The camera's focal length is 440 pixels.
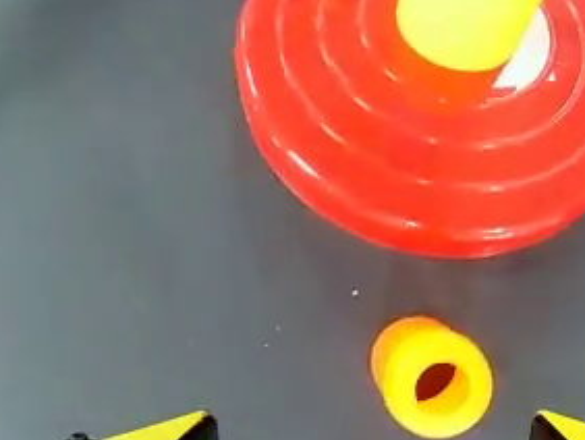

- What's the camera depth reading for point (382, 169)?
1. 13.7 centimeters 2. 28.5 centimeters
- 1. 13.7 centimeters
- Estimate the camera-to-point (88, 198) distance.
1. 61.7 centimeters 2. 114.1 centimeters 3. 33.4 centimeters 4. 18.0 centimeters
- 4. 18.0 centimeters
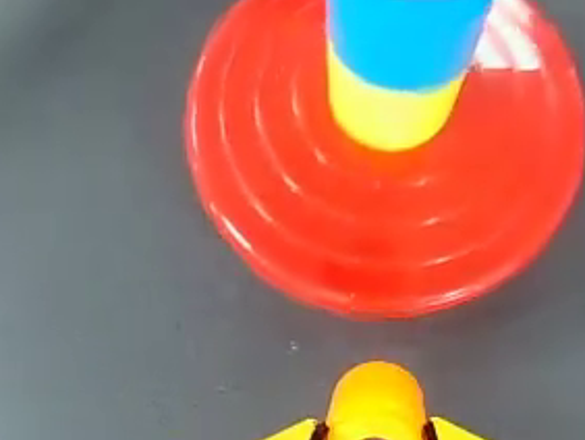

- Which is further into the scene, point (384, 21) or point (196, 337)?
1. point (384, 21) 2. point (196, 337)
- 2. point (196, 337)
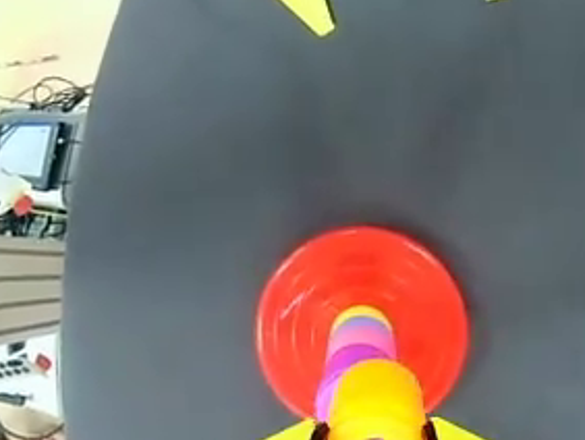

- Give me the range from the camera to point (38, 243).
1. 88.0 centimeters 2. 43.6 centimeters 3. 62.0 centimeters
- 3. 62.0 centimeters
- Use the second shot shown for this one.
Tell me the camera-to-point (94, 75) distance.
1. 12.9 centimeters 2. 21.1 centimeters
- 2. 21.1 centimeters
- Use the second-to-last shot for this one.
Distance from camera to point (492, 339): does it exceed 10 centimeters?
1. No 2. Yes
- 2. Yes
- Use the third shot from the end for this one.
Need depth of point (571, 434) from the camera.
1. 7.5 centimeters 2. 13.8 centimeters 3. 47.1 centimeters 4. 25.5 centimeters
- 1. 7.5 centimeters
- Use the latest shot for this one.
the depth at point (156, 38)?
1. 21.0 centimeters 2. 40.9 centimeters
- 2. 40.9 centimeters
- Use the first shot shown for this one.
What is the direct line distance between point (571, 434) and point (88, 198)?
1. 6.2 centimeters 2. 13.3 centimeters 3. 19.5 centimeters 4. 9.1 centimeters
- 3. 19.5 centimeters
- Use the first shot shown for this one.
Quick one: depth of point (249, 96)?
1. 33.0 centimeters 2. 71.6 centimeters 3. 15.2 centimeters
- 3. 15.2 centimeters
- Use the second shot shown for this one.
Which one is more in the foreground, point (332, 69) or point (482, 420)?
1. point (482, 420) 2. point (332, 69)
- 2. point (332, 69)
